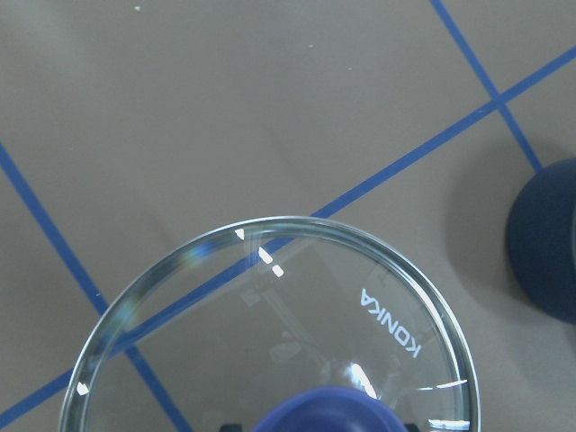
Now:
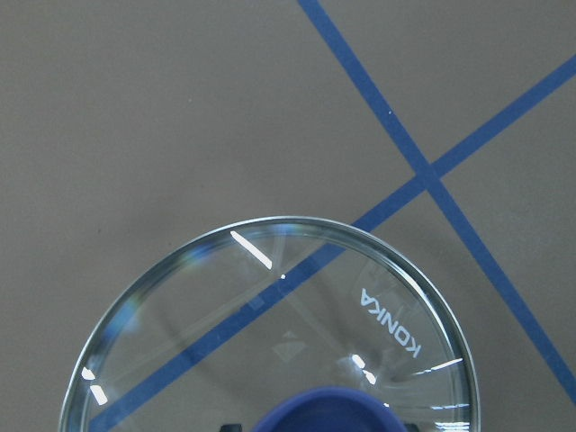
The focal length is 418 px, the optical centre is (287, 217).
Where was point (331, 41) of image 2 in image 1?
[57, 243]
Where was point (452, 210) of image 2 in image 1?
[141, 366]
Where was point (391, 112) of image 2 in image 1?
[99, 294]
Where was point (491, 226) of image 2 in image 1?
[172, 378]
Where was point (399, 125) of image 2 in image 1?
[104, 304]
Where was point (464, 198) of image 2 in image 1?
[152, 357]
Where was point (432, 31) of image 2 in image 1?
[136, 237]
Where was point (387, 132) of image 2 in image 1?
[94, 309]
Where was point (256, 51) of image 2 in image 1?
out of view
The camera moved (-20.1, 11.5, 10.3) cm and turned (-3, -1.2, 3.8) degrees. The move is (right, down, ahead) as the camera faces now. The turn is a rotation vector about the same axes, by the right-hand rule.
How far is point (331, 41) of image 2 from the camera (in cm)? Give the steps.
Same point in image 1: (57, 243)
Lens distortion: small
Without the rotation = (57, 243) rotated by (3, 1.2, -3.8) degrees = (70, 236)
Parallax in x = 70 - 331 = -261 px
Pixels from centre = 70 - 287 = -217 px
Depth = (focal length · move right - pixels from centre · move ahead) / parallax = (418 · (-20.1) - (-217) · 10.3) / (-261) = (-8401.8 - (-2235.1)) / (-261) = -6166.7 / (-261) = 23.6 cm
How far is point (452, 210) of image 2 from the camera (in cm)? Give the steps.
Same point in image 1: (141, 366)
Lens distortion: small
Without the rotation = (141, 366) rotated by (3, 1.2, -3.8) degrees = (162, 350)
Parallax in x = 162 - 452 = -290 px
Pixels from centre = 162 - 287 = -125 px
Depth = (focal length · move right - pixels from centre · move ahead) / parallax = (418 · (-20.1) - (-125) · 10.3) / (-290) = (-8401.8 - (-1287.5)) / (-290) = -7114.3 / (-290) = 24.5 cm
